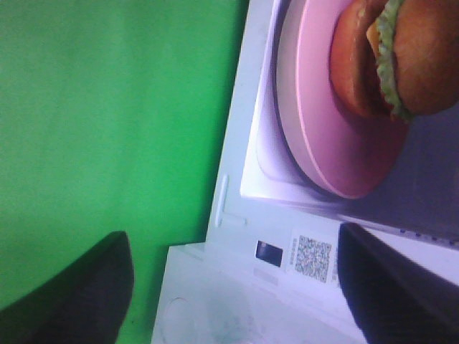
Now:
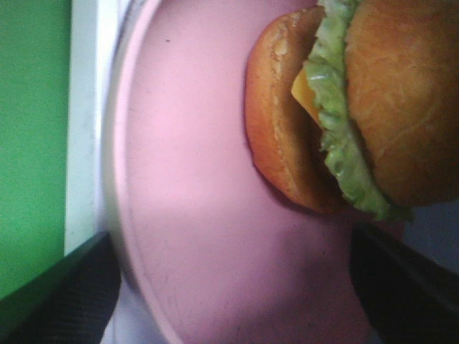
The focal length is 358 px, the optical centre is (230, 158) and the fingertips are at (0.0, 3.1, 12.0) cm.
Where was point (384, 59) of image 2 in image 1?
[415, 22]
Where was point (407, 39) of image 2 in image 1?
[428, 14]
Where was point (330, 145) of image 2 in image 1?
[380, 63]
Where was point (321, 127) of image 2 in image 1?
[377, 54]
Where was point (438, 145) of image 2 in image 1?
[432, 69]
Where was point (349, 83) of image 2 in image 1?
[396, 33]
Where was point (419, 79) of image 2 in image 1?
[429, 34]
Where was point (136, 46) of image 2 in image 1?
out of view
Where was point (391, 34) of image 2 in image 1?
[421, 11]
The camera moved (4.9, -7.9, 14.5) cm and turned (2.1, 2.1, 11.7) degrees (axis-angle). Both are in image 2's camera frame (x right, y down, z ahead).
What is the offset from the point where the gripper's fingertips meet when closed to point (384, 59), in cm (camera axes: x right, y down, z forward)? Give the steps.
Same point in image 1: (415, 22)
Lens distortion: small
Without the rotation = (415, 22) rotated by (-2.1, -2.1, -11.7) degrees = (367, 7)
Parallax in y = 7 - 59 = -52 px
Pixels from centre = 7 - 158 = -151 px
Depth = (focal length * move down - pixels from centre * move ahead) / parallax = (358 * (-7.9) - (-151) * 14.5) / (-52) = (-2828.2 - (-2189.5)) / (-52) = -638.7 / (-52) = 12.3 cm
Right of the camera = (x - centre x) * depth / focal length = (384 - 230) * 12.3 / 358 = 5.3 cm
Down from the camera = (y - centre y) * depth / focal length = (59 - 158) * 12.3 / 358 = -3.4 cm
Offset = (right, down, depth) - fingertips = (5.3, -3.4, 12.3) - (0.0, 3.1, 12.0) = (5.3, -6.5, 0.3) cm
Between the fingers? no
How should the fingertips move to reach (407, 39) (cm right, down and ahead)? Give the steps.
Same point in image 1: (428, 14)
Lens distortion: small
Without the rotation = (428, 14) rotated by (-2.1, -2.1, -11.7) degrees = (378, -3)
Parallax in y = -3 - 39 = -42 px
Pixels from centre = -3 - 158 = -161 px
Depth = (focal length * move down - pixels from centre * move ahead) / parallax = (358 * (-7.9) - (-161) * 14.5) / (-42) = (-2828.2 - (-2334.5)) / (-42) = -493.7 / (-42) = 11.8 cm
Right of the camera = (x - centre x) * depth / focal length = (407 - 230) * 11.8 / 358 = 5.8 cm
Down from the camera = (y - centre y) * depth / focal length = (39 - 158) * 11.8 / 358 = -3.9 cm
Offset = (right, down, depth) - fingertips = (5.8, -3.9, 11.8) - (0.0, 3.1, 12.0) = (5.8, -7.0, -0.2) cm
Between the fingers? no
